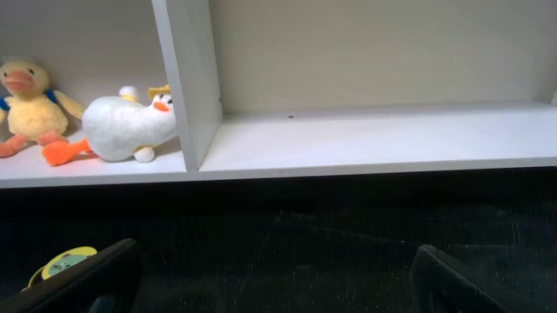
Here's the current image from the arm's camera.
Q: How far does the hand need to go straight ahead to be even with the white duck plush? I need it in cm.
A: 22.0
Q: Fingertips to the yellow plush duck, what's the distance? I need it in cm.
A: 43.7
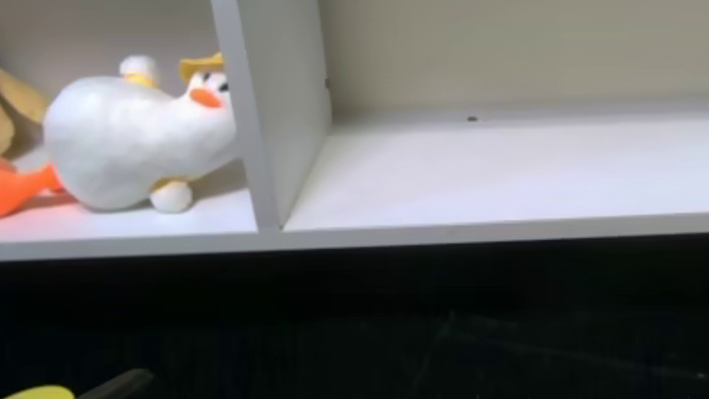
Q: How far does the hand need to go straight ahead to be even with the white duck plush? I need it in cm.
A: 22.0
